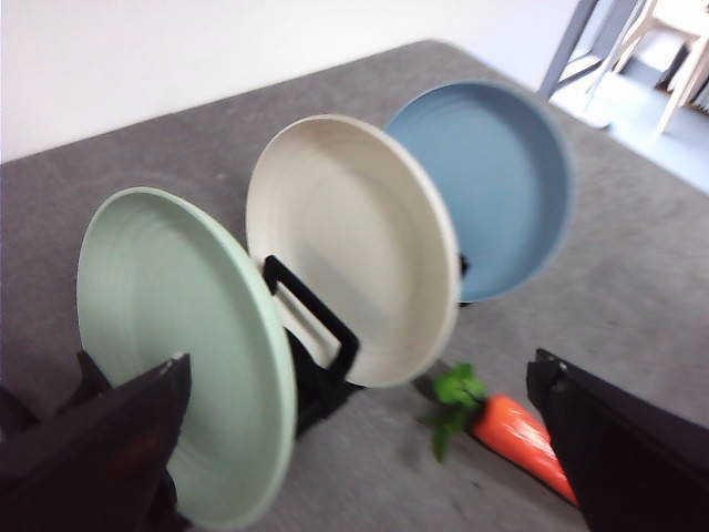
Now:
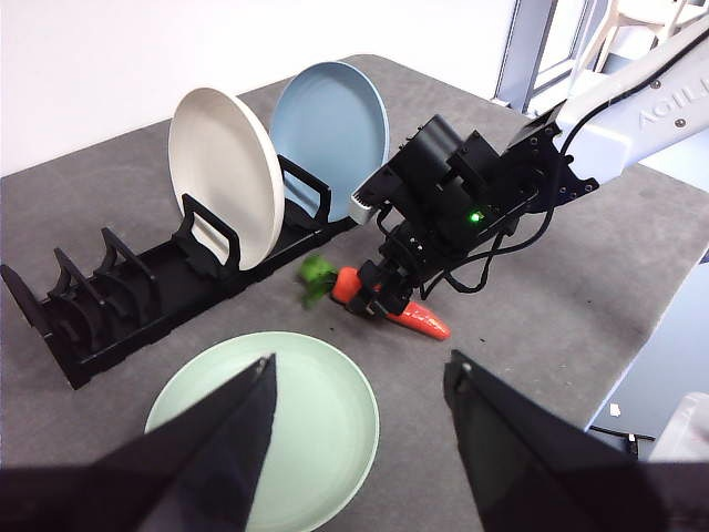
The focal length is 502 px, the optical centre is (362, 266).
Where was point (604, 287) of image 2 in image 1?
out of view
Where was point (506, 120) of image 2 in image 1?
[620, 154]
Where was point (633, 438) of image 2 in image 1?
hidden
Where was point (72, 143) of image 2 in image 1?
[79, 128]
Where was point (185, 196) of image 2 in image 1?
[270, 259]
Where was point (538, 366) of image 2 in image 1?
out of view
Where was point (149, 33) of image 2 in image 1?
out of view
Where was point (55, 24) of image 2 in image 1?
out of view
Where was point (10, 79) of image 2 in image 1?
[2, 35]
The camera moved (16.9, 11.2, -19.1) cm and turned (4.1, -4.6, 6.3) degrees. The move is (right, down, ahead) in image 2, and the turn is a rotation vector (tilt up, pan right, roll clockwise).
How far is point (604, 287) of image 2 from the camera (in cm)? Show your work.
In image 1: out of view, so can't triangulate
Depth by eye ≈ 63.3 cm
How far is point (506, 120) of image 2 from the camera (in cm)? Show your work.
In image 1: (620, 154)
Lens distortion: small
With the camera's turn undone = (620, 154) rotated by (-4.1, 4.6, -6.3) degrees = (656, 156)
Disparity in x = 656 − 506 = 150 px
Pixels from centre = 656 − 362 = 294 px
Depth = (focal length × move right − pixels from centre × move ahead) / disparity = (502 × 16.9 − 294 × (-19.1)) / 150 = (8483.8 − (-5615.4)) / 150 = 14099.2 / 150 = 94.0 cm
